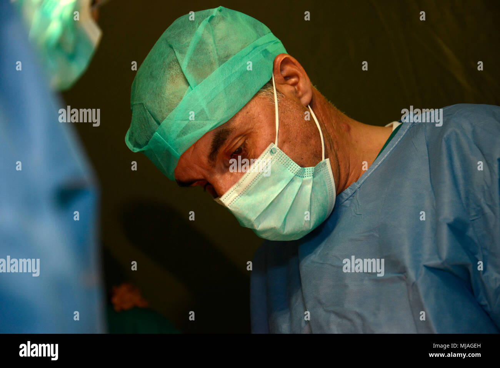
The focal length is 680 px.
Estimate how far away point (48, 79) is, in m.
0.83
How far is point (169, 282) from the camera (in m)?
0.96
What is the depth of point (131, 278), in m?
0.94
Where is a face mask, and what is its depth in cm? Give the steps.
Position in the image: (282, 194)
Endpoints: (237, 219), (330, 167)
Apparent size = √((330 - 237)² + (219 - 167)²) = 107 px
True size ≈ 11.8 cm
Depth = focal length · true size / apparent size = 680 · 11.8 / 107 = 75.0 cm
